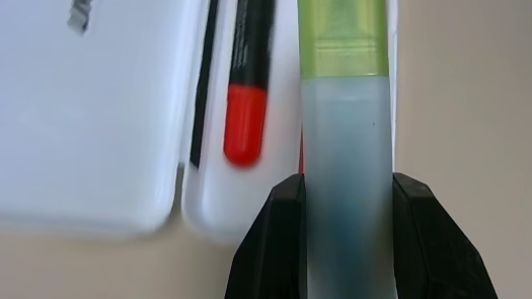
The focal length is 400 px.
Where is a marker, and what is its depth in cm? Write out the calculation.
Position in the image: (241, 97)
Endpoints: (233, 45), (270, 48)
Size in the image = sqrt((270 - 233)^2 + (48 - 45)^2) = 37 px
Actual size: about 1.6 cm
Depth = focal length * actual size / size in the image = 400 * 1.6 / 37 = 17.3 cm
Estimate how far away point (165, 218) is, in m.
0.162
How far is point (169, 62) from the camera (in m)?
0.174
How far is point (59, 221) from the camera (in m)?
0.135
